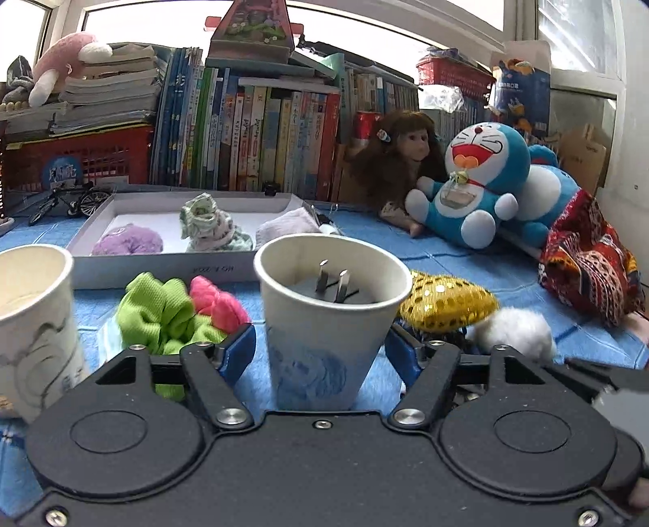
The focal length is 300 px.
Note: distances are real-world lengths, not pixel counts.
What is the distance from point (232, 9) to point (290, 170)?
0.394m

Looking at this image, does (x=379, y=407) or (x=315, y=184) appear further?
(x=315, y=184)

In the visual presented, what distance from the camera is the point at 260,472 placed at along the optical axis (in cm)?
4.4

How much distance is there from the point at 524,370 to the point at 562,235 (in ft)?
1.357

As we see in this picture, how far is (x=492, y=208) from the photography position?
0.412 metres

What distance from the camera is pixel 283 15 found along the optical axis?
0.502 m

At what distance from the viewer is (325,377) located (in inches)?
5.24

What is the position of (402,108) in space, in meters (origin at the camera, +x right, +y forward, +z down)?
(0.190, 0.646, -0.351)

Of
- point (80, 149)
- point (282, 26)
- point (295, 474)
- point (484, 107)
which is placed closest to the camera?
point (295, 474)

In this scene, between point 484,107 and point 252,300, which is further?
point 484,107

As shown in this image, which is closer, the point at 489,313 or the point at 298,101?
the point at 489,313

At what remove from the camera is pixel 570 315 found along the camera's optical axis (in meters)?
0.299

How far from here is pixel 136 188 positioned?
1.487ft

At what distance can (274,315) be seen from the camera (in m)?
0.127

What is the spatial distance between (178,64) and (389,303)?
21.39 inches

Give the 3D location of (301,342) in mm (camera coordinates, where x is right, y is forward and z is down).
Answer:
(-9, 125, 37)

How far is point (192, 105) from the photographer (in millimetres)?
462

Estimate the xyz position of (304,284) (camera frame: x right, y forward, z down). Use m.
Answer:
(-0.010, 0.162, 0.015)

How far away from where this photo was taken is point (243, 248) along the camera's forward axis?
287mm

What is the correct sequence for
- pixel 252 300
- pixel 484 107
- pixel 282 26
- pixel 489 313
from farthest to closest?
1. pixel 484 107
2. pixel 282 26
3. pixel 252 300
4. pixel 489 313

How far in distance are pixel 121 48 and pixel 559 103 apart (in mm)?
1206

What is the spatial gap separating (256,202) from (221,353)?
1.313ft

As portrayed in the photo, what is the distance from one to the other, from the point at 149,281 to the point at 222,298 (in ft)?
0.157
